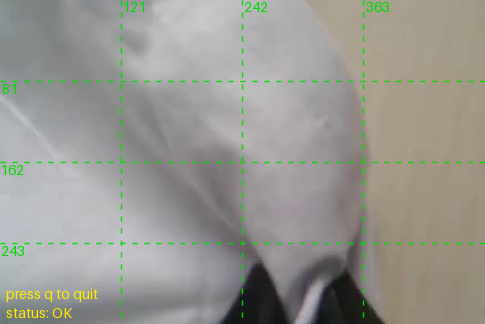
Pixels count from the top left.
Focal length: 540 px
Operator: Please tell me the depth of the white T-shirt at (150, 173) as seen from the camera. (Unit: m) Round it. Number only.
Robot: 0.13
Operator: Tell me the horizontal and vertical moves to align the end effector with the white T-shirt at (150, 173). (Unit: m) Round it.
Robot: 0.03 to the left and 0.02 up
